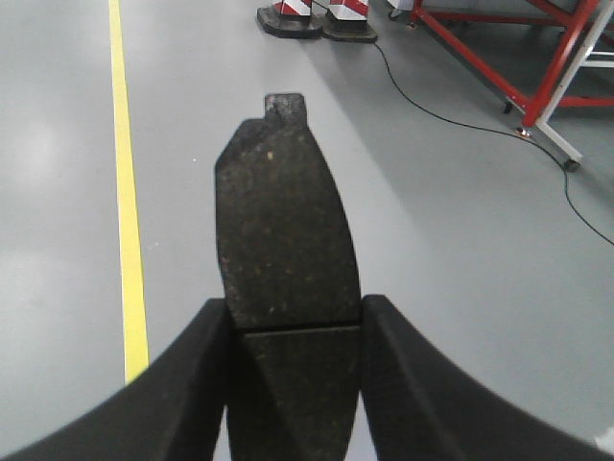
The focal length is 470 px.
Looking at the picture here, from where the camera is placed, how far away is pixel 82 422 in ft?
0.254

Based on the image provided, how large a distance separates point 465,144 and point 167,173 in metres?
1.368

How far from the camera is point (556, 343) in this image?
1433 mm

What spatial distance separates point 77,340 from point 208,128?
40.91 inches

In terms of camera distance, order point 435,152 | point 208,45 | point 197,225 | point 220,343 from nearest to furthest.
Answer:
point 220,343
point 197,225
point 435,152
point 208,45

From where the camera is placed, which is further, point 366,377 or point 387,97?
point 387,97

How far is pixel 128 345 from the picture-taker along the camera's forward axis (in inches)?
46.60

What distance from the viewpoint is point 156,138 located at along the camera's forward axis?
184.2 centimetres

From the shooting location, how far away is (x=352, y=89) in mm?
2449

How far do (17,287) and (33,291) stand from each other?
0.136 ft

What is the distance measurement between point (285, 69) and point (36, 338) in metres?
1.791

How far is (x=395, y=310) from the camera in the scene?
0.116 meters

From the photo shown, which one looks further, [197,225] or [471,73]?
[471,73]

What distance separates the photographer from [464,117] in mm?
2414

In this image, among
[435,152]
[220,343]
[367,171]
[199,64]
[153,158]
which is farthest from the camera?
[199,64]

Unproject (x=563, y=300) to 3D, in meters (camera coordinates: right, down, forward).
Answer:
(0.879, 0.295, 1.570)

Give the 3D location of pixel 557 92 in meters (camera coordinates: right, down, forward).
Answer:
(1.209, -0.545, 2.206)

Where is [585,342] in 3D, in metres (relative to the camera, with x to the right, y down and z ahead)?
(0.881, 0.402, 1.454)

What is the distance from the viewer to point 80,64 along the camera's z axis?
215.8 cm

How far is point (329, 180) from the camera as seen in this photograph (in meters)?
0.130

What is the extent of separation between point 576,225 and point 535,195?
0.194m

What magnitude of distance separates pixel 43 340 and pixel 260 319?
4.071 ft

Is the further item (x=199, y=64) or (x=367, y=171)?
(x=199, y=64)
